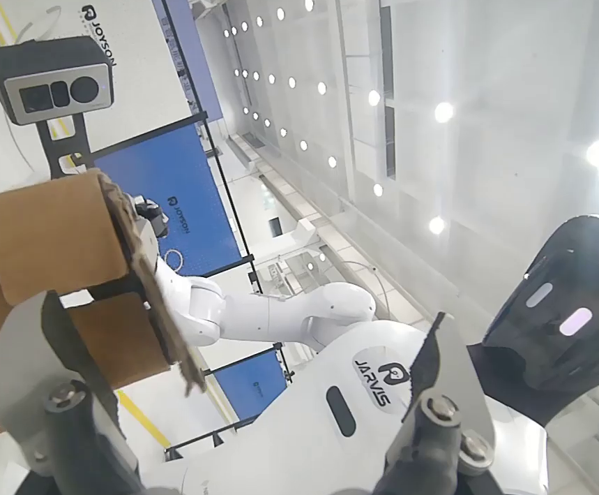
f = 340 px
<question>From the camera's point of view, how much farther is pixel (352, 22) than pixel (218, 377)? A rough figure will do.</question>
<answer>193cm</answer>
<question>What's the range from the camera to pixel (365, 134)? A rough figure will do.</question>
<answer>605cm</answer>
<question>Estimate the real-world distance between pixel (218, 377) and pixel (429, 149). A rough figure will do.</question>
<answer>419cm</answer>
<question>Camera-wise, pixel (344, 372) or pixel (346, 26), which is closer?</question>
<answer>pixel (344, 372)</answer>
